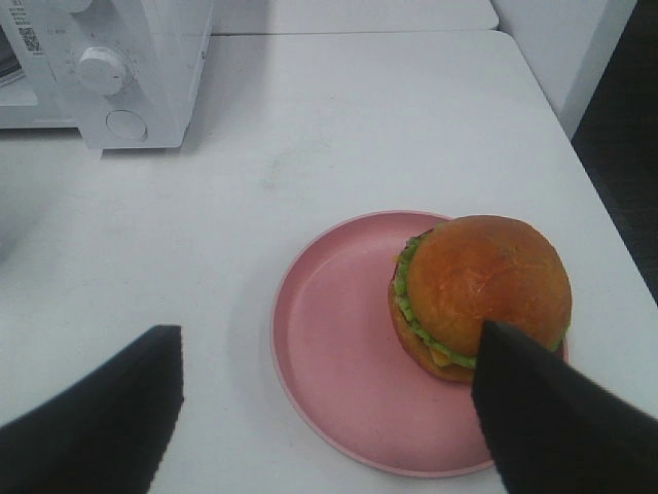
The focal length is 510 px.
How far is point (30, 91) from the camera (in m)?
0.479
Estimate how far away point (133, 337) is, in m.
0.396
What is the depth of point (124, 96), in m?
0.461
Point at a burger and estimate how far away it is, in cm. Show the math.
Position in the image: (481, 290)
Opposite edges: (394, 326), (561, 262)
Apparent span = sqrt((561 - 394)^2 + (326 - 262)^2) = 179 px
True span ≈ 11.7 cm
Depth = focal length * true span / apparent span = 510 * 11.7 / 179 = 33.3 cm
